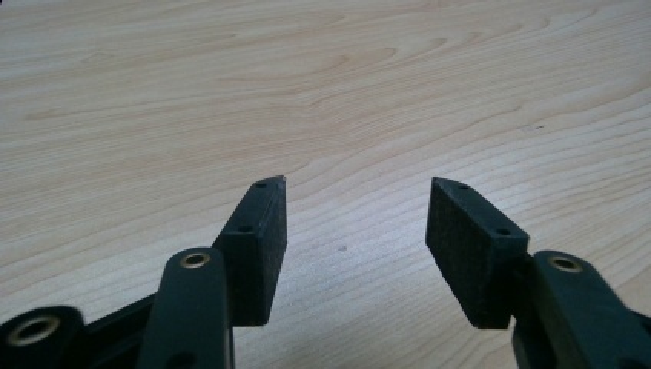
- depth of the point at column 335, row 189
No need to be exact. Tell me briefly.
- It's about 178mm away.
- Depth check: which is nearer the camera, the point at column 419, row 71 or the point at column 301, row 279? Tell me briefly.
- Going with the point at column 301, row 279.
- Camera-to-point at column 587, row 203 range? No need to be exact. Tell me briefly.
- Its depth is about 180mm.
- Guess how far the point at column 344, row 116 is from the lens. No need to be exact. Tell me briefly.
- The camera is 215mm from the point at column 344, row 116.
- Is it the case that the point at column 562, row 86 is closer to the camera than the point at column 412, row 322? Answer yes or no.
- No
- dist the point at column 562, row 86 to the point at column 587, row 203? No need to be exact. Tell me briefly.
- I get 112mm.
